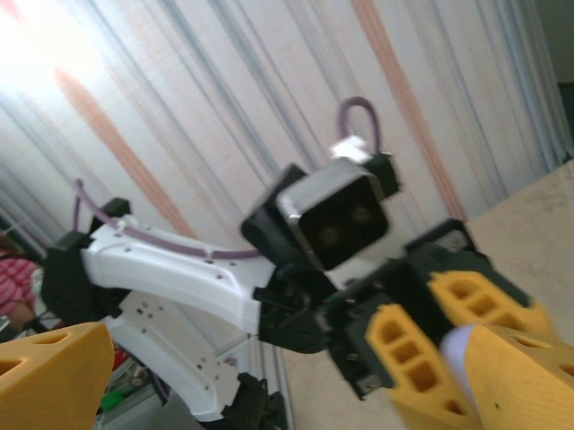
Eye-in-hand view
In this image, the depth of the case at <457, 344> is roughly 11.9 centimeters.
The spot at <227, 93> sits 66.3 centimeters from the camera.
Taking depth into account, the case at <457, 344> and the spot at <140, 374> are 97.2 centimeters apart.
The camera's distance to the spot at <239, 111> comes out to 67.5 centimeters.
From the look of it, the spot at <140, 374> is 90.2 centimeters from the camera.
Between the spot at <554, 134> and the spot at <31, 417>, the lens is nearest to the spot at <31, 417>.
The camera is separated from the spot at <205, 69> by 64.6 centimeters.
The camera sees the spot at <282, 185> at a depth of 24.8 centimeters.
